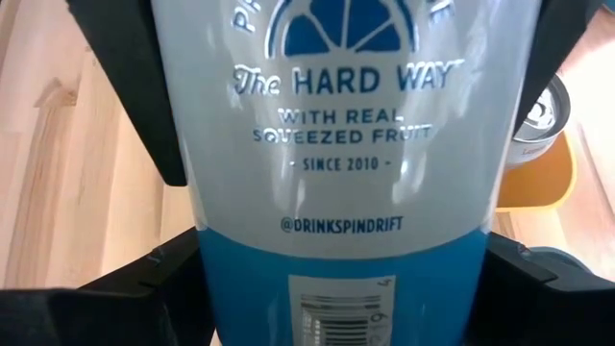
Query: The silver can near (545,123), left of the hand or right of it?
Result: It's right for the silver can near (545,123).
Query: Is the white-and-blue soda can near (344,97) inside 0.04 metres of the manipulator's finger tips? (yes/no)
Result: No.
Query: by how far is the silver can near (545,123) above or below the gripper axis in the wrist cam image
Result: Looks like 0.021 metres up.
Query: Along the direction of approach, how far does the silver can near (545,123) lie ahead of the tips?
Result: 0.073 metres along the approach axis.
